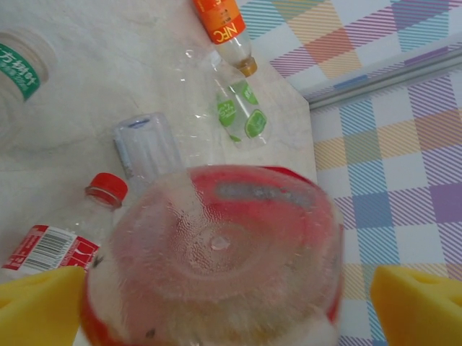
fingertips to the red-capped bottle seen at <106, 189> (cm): 17
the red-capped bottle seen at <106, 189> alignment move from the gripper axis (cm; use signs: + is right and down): [-10, 4]
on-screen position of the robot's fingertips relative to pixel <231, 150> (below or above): below
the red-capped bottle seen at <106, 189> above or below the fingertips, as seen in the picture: above
